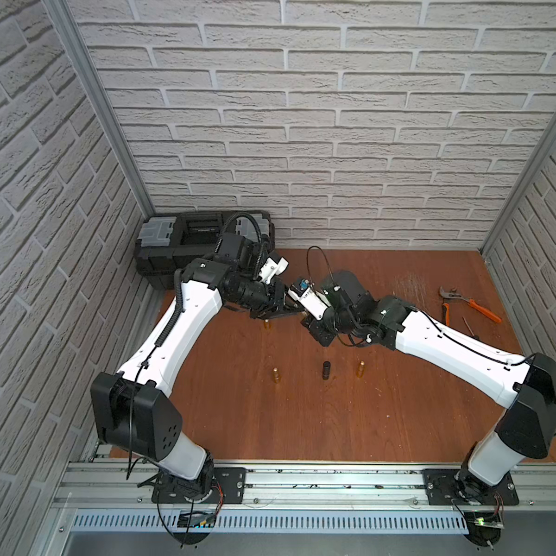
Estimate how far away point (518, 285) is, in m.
1.084
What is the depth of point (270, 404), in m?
0.875
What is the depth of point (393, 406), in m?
0.876
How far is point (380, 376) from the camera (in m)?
0.929
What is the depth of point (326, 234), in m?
1.227
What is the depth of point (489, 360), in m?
0.473
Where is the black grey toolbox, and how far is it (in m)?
(186, 236), 1.026 m
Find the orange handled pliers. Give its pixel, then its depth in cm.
(447, 296), 109.2 cm
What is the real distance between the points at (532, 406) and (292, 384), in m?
0.602
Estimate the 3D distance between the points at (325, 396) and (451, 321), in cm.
46.7
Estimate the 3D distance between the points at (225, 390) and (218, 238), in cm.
45.6
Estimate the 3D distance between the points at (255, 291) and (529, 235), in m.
0.878
